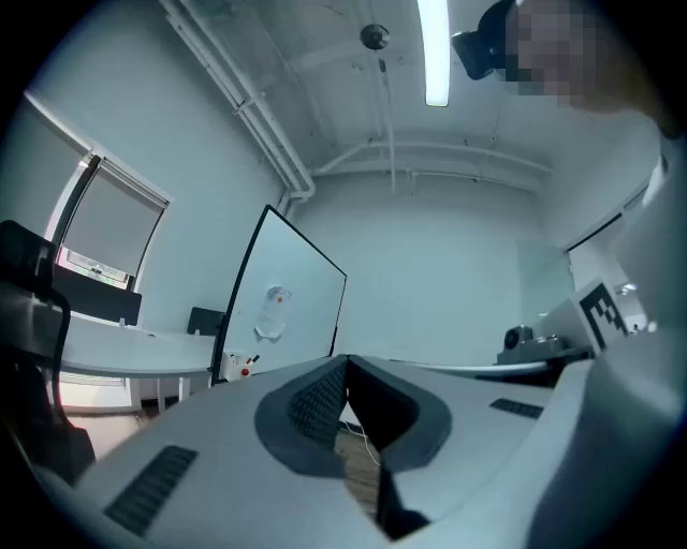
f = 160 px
### How much further away from here is the point at 461,209 than the point at 310,310? Report lengths in m. Reply in plain English.
0.57m behind.

### is the point at 233,235 further away than 3m from cam
(yes/no)
no

### Now find how far the point at 484,219 is from the point at 310,310. Report lengths in m. Reply in plain English.
Looks like 2.33m.

